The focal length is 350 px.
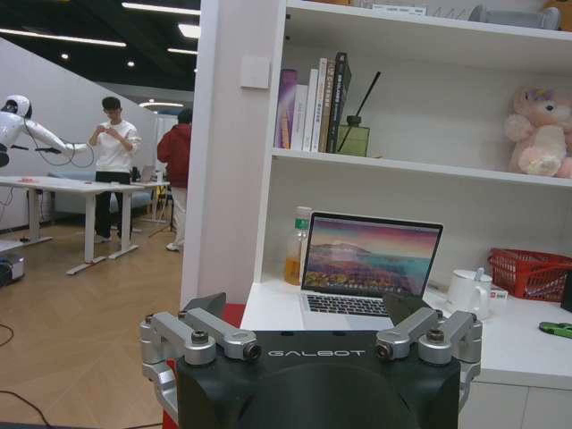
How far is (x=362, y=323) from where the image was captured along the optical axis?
69.6cm

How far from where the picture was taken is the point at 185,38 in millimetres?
5559

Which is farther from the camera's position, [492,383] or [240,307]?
[240,307]

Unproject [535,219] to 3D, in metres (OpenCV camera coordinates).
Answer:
(0.815, 0.000, 1.142)

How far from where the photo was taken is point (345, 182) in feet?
3.67

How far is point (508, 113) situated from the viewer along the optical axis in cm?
109.6

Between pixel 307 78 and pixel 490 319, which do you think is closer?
pixel 490 319

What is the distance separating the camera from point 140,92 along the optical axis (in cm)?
578.7

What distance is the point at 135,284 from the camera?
9.425 ft

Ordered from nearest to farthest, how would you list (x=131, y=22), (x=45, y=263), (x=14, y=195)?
(x=45, y=263)
(x=14, y=195)
(x=131, y=22)

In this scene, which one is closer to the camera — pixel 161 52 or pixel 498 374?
pixel 498 374

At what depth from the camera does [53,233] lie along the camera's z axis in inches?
167.84

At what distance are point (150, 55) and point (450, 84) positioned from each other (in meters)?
5.68

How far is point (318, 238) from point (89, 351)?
1.68 meters

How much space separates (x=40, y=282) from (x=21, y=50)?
9.091 feet

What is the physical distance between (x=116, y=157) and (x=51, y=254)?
1197mm

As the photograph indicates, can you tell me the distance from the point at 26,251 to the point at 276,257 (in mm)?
3442

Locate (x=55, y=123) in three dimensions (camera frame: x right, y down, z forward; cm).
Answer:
(-294.0, -121.7, 443.1)

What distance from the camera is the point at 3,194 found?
3799 mm

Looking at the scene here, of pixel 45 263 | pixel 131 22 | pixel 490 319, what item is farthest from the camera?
pixel 131 22

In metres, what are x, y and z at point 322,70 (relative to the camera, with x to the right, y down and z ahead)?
(0.089, -0.380, 0.891)

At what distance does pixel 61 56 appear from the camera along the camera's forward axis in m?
5.40

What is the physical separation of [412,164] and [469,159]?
364 millimetres
